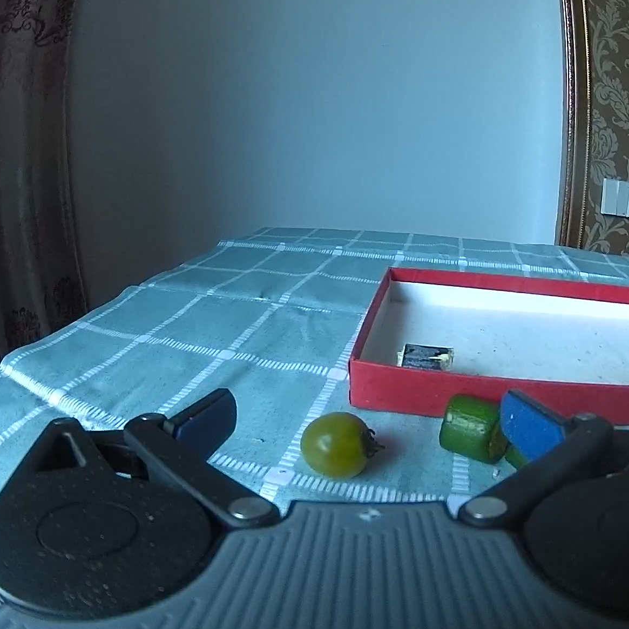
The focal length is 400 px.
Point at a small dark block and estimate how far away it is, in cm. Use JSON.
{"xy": [427, 356], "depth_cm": 23.0}
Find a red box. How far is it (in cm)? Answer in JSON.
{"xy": [579, 398], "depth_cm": 20.6}
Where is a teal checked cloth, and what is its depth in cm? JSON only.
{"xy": [191, 342], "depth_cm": 31.1}
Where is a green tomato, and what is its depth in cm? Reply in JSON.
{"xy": [336, 444], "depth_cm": 17.5}
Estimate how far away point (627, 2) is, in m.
0.678
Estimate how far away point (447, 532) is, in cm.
5.5
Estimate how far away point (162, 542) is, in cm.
4.7
